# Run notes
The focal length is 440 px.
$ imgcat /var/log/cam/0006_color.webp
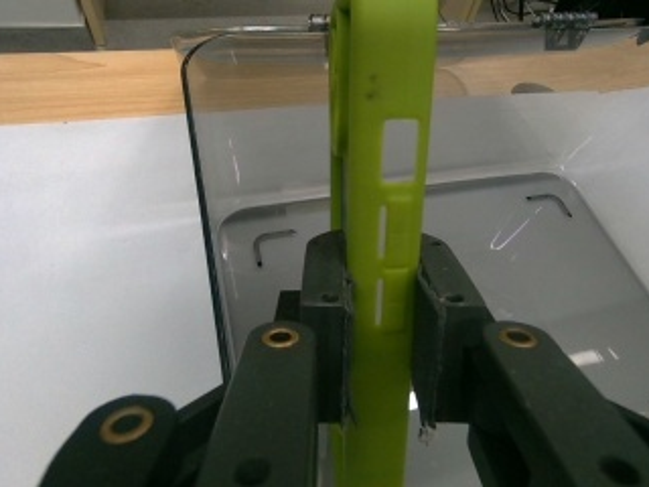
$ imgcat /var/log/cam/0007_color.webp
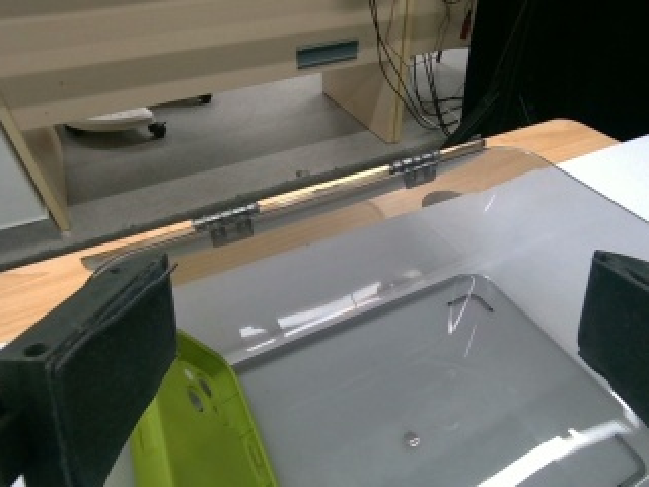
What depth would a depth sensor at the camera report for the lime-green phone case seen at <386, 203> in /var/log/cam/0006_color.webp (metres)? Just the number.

0.087

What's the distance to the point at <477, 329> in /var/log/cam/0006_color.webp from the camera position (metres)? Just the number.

0.077

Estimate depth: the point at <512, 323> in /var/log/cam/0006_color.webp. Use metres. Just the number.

0.075

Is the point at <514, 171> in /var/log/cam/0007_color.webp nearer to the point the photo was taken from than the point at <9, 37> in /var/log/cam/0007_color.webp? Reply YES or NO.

YES.

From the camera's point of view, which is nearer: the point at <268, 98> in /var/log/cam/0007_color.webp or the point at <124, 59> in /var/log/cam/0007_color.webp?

point at <124, 59> in /var/log/cam/0007_color.webp

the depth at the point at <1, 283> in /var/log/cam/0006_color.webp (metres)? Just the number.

0.197

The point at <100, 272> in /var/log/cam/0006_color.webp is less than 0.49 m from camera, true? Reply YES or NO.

YES.

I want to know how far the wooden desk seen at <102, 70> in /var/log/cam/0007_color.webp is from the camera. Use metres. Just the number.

1.145

